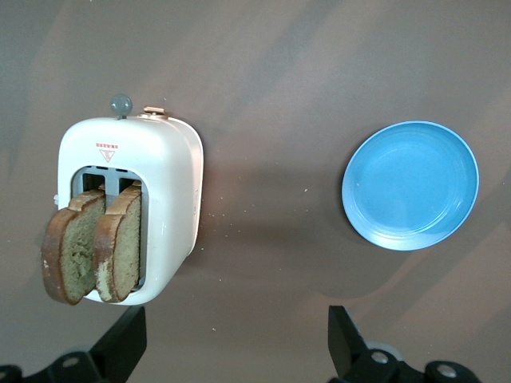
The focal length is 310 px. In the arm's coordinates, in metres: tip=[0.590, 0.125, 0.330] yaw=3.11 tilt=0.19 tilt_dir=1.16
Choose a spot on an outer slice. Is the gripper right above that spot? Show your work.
Outer slice: at (66, 249)
Going straight down, the gripper lands at: (266, 178)
Gap right in the picture ≈ -0.181 m
Gap up in the picture ≈ -0.020 m
Picture right, in the arm's axes = (cos(yaw), sin(yaw)) = (cos(3.11), sin(3.11)) = (-1.000, 0.032)
Picture up, in the arm's axes = (-sin(yaw), cos(yaw)) = (-0.032, -1.000)
Move = gap right × picture right + gap up × picture up = -0.181 × (-1.000, 0.032) + (-0.020) × (-0.032, -1.000) = (0.182, 0.014) m
Target = tip + move = (0.590, 0.125) + (0.182, 0.014) = (0.772, 0.139) m
Length of the move = √(0.182² + 0.014²) = 0.183 m
Lined up (within 0.02 m)? 0.183 ≥ 0.02, so no
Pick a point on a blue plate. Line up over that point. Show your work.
Blue plate: at (410, 183)
Going straight down, the gripper lands at: (266, 178)
Gap right in the picture ≈ 0.224 m
Gap up in the picture ≈ -0.009 m
Picture right, in the arm's axes = (cos(yaw), sin(yaw)) = (cos(3.11), sin(3.11)) = (-1.000, 0.032)
Picture up, in the arm's axes = (-sin(yaw), cos(yaw)) = (-0.032, -1.000)
Move = gap right × picture right + gap up × picture up = 0.224 × (-1.000, 0.032) + (-0.009) × (-0.032, -1.000) = (-0.224, 0.016) m
Target = tip + move = (0.590, 0.125) + (-0.224, 0.016) = (0.366, 0.141) m
Length of the move = √((-0.224)² + 0.016²) = 0.225 m
Lined up before the move (within 0.02 m)? 0.225 ≥ 0.02, so no
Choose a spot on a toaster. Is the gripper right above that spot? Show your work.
Toaster: at (152, 148)
Going straight down, the gripper lands at: (266, 178)
Gap right in the picture ≈ -0.115 m
Gap up in the picture ≈ 0.068 m
Picture right, in the arm's axes = (cos(yaw), sin(yaw)) = (cos(3.11), sin(3.11)) = (-1.000, 0.032)
Picture up, in the arm's axes = (-sin(yaw), cos(yaw)) = (-0.032, -1.000)
Move = gap right × picture right + gap up × picture up = -0.115 × (-1.000, 0.032) + 0.068 × (-0.032, -1.000) = (0.113, -0.072) m
Target = tip + move = (0.590, 0.125) + (0.113, -0.072) = (0.703, 0.053) m
Length of the move = √(0.113² + (-0.072)²) = 0.134 m
Lined up (within 0.02 m)? 0.134 ≥ 0.02, so no
